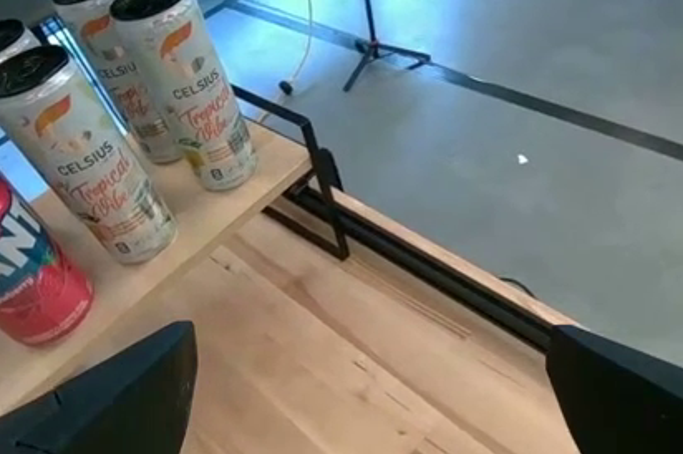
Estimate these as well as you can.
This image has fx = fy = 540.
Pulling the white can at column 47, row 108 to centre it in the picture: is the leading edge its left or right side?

right

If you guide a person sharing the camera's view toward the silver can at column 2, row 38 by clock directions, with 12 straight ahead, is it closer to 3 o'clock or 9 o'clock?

9 o'clock

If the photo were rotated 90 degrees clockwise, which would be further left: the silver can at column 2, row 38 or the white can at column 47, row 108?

the white can

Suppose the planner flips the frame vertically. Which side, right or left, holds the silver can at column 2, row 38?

left

